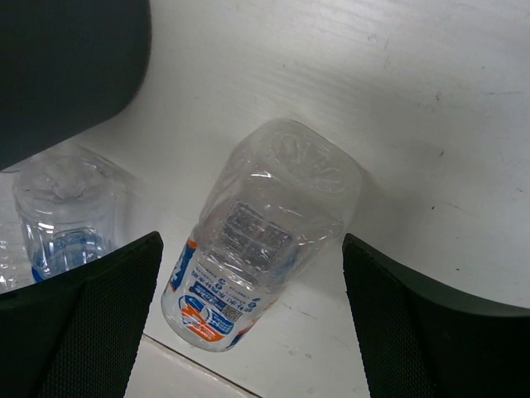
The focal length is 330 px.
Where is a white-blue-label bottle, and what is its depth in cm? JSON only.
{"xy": [257, 241], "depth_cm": 17.0}
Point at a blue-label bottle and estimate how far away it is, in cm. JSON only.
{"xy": [62, 215], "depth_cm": 29.2}
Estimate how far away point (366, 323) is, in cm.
11.3
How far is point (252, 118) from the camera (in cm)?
19.5
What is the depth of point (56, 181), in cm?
28.9
